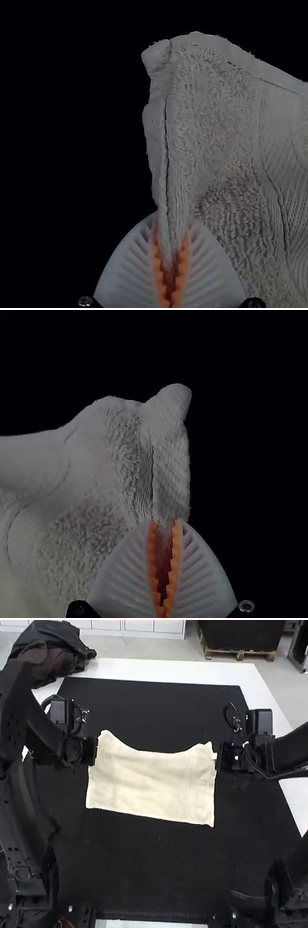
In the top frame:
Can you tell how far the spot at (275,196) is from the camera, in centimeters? 15.8
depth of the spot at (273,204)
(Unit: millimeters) 157
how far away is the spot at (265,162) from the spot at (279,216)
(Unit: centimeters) 2.6
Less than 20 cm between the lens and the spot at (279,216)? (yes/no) Yes.
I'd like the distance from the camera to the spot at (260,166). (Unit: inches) 6.4
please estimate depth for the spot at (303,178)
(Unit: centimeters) 16.2
